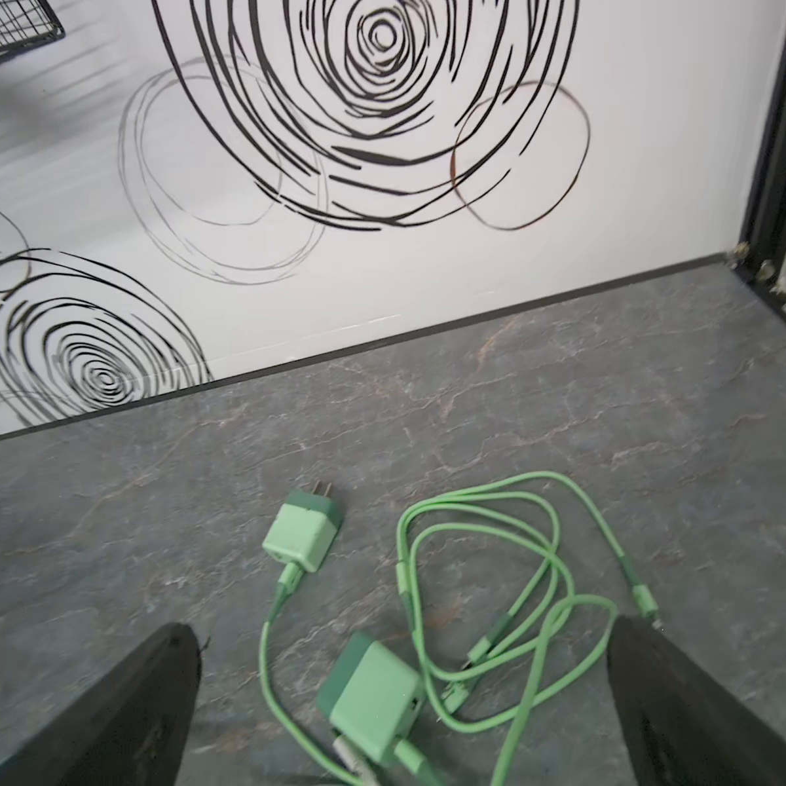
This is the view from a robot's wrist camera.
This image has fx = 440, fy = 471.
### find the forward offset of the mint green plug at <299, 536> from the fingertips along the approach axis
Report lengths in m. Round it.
0.17 m

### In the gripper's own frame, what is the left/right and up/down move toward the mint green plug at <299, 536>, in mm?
left 75 mm, down 135 mm

